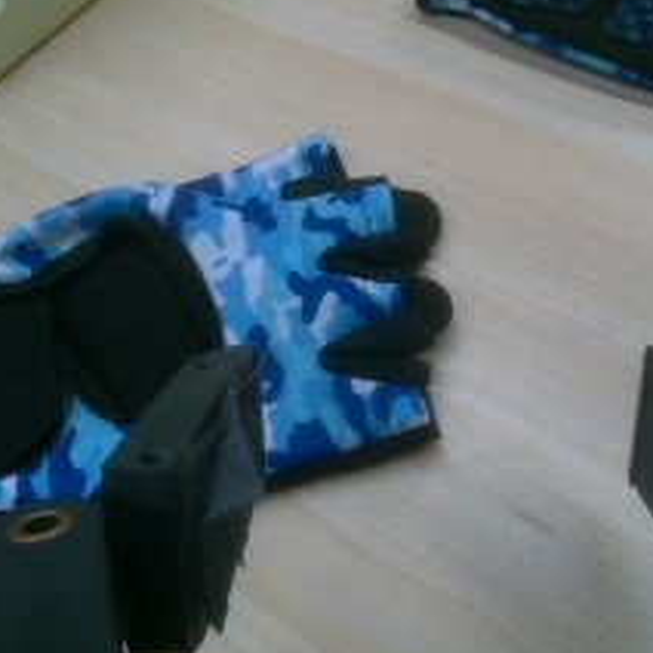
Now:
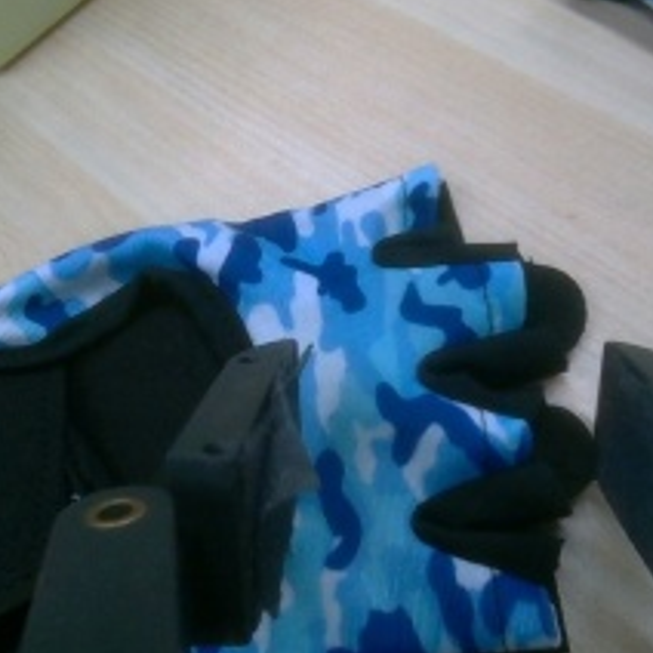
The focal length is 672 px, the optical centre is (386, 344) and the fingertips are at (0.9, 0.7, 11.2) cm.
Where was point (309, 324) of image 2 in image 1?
[236, 243]
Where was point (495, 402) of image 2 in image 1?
[373, 274]
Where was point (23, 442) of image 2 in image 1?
[19, 349]
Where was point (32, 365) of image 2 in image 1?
[22, 294]
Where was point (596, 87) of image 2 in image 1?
[442, 76]
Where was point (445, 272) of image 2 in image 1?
[333, 196]
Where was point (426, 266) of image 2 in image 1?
[319, 194]
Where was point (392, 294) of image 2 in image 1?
[296, 215]
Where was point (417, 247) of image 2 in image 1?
[313, 185]
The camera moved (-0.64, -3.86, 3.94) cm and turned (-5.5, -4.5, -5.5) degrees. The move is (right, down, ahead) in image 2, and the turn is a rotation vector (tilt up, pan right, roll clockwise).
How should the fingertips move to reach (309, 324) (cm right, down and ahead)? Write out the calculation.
In image 1: (236, 243)
Lens distortion: small
Corrected for the turn = (236, 243) rotated by (5.5, 4.5, 5.5) degrees = (302, 166)
Disparity in y = 166 − 324 = -158 px
Pixels from centre = 166 − 344 = -178 px
Depth = (focal length × move down − pixels from centre × move ahead) / disparity = (672 × (-3.86) − (-178) × 3.94) / (-158) = (-2593.92 − (-701.32)) / (-158) = -1892.6 / (-158) = 12.0 cm
Right of the camera = (x − centre x) × depth / focal length = (309 − 386) × 12.0 / 672 = -1.4 cm
Down from the camera = (y − centre y) × depth / focal length = (324 − 344) × 12.0 / 672 = -0.4 cm
From the fingertips = (right, down, depth) − fingertips = (-1.4, -0.4, 12.0) − (0.9, 0.7, 11.2) = (-2.3, -1.1, 0.8) cm
Between the fingers? maybe
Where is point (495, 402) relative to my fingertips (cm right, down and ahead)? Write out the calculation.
In image 1: (373, 274)
Lens distortion: small
Corrected for the turn = (373, 274) rotated by (5.5, 4.5, 5.5) degrees = (436, 209)
Disparity in y = 209 − 402 = -193 px
Pixels from centre = 209 − 344 = -135 px
Depth = (focal length × move down − pixels from centre × move ahead) / disparity = (672 × (-3.86) − (-135) × 3.94) / (-193) = (-2593.92 − (-531.9)) / (-193) = -2062.02 / (-193) = 10.7 cm
Right of the camera = (x − centre x) × depth / focal length = (495 − 386) × 10.7 / 672 = 1.7 cm
Down from the camera = (y − centre y) × depth / focal length = (402 − 344) × 10.7 / 672 = 0.9 cm
From the fingertips = (right, down, depth) − fingertips = (1.7, 0.9, 10.7) − (0.9, 0.7, 11.2) = (0.8, 0.2, -0.5) cm
Between the fingers? yes
